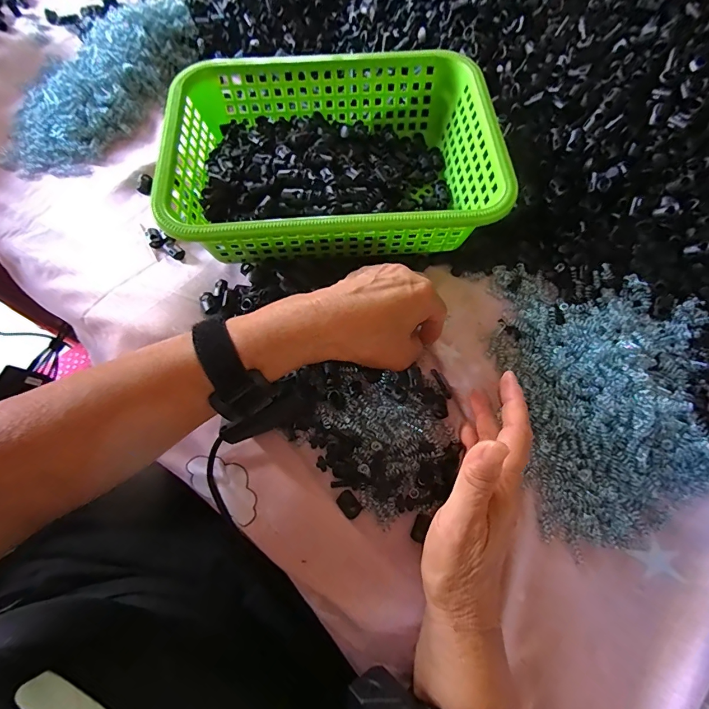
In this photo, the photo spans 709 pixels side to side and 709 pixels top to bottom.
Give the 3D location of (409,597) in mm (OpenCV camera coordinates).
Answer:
(38, 167, 277)

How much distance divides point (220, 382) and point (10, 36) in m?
0.665

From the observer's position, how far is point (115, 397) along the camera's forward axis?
22.4 cm

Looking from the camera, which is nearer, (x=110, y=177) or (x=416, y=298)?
(x=416, y=298)

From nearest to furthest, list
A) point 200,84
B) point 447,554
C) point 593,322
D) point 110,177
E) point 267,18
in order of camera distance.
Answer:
point 447,554
point 593,322
point 200,84
point 110,177
point 267,18

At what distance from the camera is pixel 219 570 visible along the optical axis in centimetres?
32.1

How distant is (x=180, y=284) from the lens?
0.381m

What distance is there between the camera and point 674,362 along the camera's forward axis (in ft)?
1.135

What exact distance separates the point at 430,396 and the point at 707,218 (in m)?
0.286

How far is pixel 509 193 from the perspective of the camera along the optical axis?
0.327 meters

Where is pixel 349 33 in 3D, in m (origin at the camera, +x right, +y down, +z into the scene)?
(-0.006, -0.386, 0.482)

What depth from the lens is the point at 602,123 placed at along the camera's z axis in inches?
14.40

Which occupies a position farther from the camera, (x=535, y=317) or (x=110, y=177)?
(x=110, y=177)

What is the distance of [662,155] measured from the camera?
1.174 feet

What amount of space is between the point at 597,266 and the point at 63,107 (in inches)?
23.60

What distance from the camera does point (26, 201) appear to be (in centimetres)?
43.1

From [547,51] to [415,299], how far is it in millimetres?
301

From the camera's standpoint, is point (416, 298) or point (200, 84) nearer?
point (416, 298)

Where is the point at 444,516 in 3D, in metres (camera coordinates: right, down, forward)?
(0.052, 0.094, 0.232)

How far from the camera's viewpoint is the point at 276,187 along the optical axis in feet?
1.186

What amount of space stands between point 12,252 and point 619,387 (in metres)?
0.579

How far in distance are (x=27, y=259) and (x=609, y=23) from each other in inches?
23.36

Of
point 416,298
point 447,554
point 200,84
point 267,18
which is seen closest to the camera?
point 447,554
